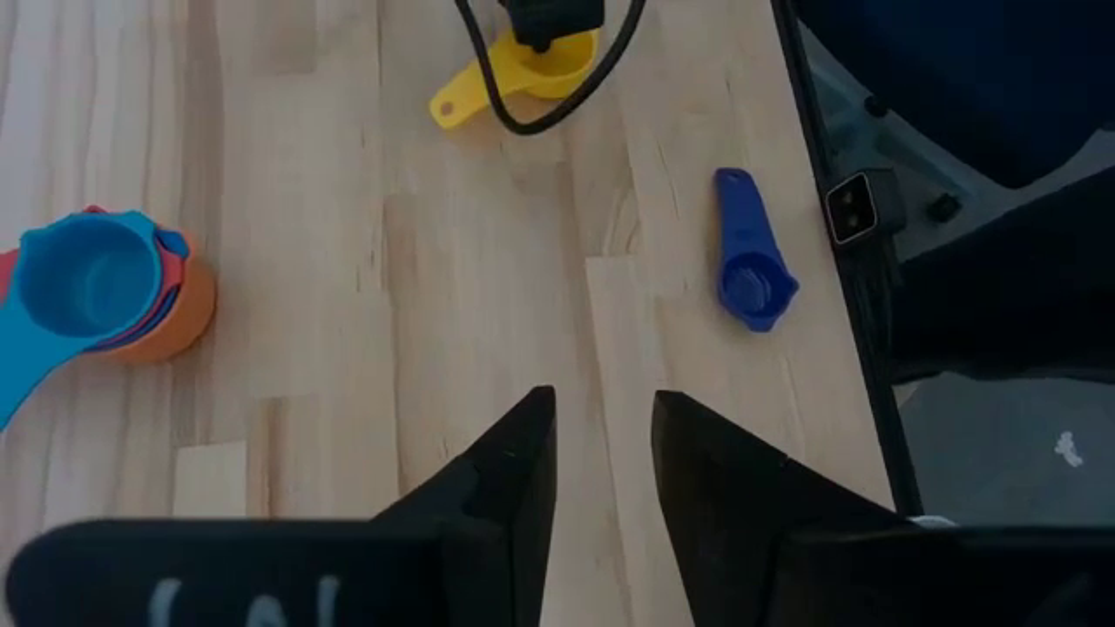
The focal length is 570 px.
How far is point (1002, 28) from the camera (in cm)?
91.0
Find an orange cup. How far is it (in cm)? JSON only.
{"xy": [180, 330], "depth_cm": 34.1}
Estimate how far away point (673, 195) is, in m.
0.436
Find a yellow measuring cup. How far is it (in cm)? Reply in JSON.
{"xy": [544, 75], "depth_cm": 39.9}
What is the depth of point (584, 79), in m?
0.406
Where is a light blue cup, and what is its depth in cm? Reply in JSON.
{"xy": [87, 277], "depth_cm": 32.7}
